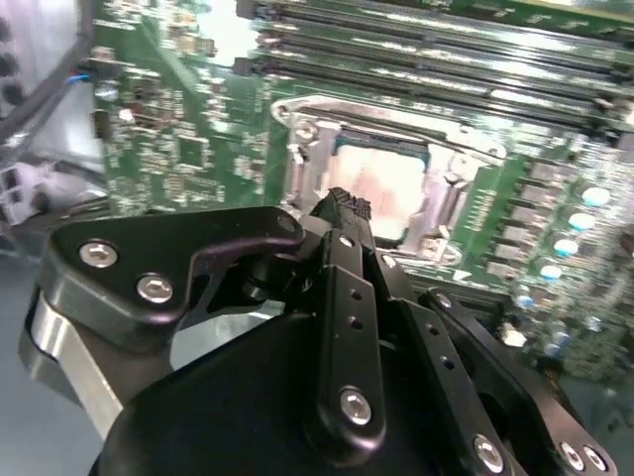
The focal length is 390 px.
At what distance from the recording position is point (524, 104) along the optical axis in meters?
0.16

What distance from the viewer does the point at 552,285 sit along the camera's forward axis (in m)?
0.20

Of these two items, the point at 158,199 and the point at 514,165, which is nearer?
the point at 514,165

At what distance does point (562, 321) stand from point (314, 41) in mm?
188

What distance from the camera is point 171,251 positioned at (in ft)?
0.26

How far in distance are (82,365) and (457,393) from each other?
0.222 ft

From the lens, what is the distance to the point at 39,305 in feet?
0.23

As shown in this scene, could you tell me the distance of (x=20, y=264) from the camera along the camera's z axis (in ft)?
0.80

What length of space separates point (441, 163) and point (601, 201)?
0.07 metres

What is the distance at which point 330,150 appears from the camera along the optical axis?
17.6cm

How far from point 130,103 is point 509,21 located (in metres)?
0.16

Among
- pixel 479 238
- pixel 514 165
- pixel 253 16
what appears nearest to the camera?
pixel 253 16

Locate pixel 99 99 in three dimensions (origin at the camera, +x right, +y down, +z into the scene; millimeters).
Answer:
(-106, -67, 191)

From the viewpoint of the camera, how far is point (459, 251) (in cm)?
19.7

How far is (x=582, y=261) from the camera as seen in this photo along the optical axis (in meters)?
0.19

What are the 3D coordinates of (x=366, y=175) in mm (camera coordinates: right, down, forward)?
(23, -28, 178)

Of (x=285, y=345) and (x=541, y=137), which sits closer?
(x=285, y=345)

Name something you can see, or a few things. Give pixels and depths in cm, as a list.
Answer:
- cpu cover (308, 164): 18.2 cm
